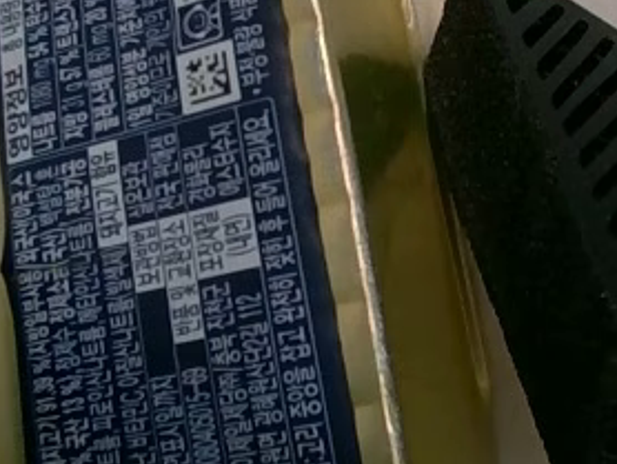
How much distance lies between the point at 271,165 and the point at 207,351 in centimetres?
2.1

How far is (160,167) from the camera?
98 millimetres

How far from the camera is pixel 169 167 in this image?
97mm

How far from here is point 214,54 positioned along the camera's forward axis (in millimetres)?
96

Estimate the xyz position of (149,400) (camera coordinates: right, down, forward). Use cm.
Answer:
(-1.7, 1.8, 9.7)

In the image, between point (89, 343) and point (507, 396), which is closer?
point (89, 343)

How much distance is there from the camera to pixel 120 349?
98 mm

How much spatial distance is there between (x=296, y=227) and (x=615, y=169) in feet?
0.117

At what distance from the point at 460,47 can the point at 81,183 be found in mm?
55

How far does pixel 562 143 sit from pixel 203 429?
5.0 cm

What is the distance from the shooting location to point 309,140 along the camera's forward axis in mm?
93

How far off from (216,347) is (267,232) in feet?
0.044

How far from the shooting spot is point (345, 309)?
0.092 metres

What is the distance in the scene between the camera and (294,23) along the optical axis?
93 millimetres

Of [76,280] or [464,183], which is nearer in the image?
[76,280]

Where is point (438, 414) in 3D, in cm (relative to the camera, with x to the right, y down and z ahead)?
(1.5, 2.1, 10.4)

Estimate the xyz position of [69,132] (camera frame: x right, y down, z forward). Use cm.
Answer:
(-2.7, -1.2, 10.1)

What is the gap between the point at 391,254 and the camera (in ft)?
0.326

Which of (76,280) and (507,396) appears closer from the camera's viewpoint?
(76,280)

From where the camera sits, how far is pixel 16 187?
0.338ft
